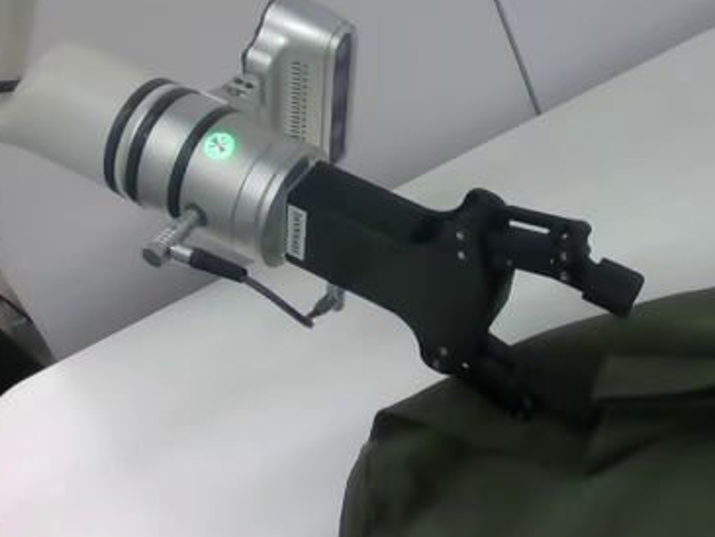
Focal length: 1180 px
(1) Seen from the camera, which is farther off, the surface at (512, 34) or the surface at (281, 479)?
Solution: The surface at (512, 34)
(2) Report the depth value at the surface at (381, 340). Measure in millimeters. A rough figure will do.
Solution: Approximately 661 millimeters
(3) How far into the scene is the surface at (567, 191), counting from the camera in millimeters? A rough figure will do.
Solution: Approximately 722 millimeters
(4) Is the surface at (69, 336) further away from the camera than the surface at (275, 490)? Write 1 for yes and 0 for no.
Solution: 1
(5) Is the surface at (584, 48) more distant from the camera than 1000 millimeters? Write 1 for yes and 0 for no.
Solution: 0
